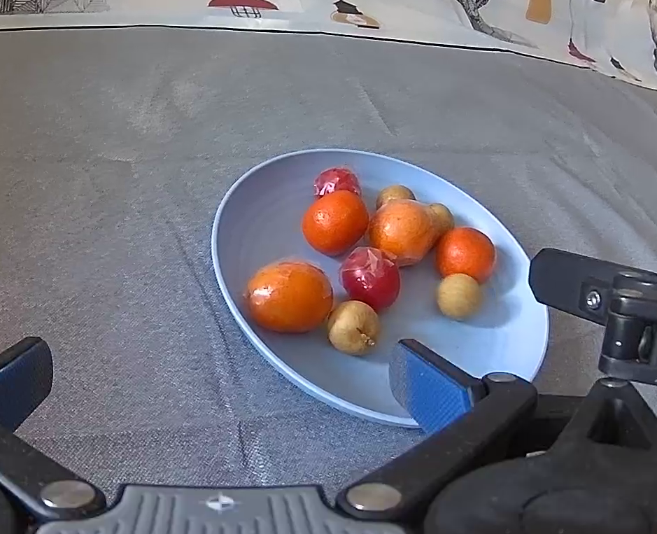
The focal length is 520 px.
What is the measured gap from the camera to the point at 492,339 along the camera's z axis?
0.293m

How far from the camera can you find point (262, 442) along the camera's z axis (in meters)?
0.220

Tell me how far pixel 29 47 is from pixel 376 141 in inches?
12.52

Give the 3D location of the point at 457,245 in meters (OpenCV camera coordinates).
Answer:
(0.077, -0.012, 0.303)

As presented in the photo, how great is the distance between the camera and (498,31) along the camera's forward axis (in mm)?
699

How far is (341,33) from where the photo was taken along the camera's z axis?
544 mm

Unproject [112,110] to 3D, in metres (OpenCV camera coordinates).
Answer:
(-0.157, -0.115, 0.347)

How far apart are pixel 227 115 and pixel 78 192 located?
0.463 ft

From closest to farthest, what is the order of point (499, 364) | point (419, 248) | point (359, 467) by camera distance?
point (359, 467), point (499, 364), point (419, 248)

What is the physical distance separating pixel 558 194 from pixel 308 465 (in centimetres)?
34.5

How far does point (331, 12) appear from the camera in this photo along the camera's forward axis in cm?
57.1

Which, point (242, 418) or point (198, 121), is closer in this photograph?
point (242, 418)

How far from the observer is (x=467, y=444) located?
80 mm

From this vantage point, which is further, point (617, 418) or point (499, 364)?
point (499, 364)

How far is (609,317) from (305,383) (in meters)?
0.138

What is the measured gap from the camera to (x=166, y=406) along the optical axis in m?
0.217

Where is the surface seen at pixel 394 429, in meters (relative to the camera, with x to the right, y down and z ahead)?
(0.034, 0.078, 0.242)

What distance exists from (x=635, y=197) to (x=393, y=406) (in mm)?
418

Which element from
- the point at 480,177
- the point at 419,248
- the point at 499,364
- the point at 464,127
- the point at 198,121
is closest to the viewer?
the point at 499,364

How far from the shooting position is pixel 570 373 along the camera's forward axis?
0.298 metres

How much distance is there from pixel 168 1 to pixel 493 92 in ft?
1.230

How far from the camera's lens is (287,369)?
0.727ft

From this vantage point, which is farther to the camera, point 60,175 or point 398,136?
point 398,136
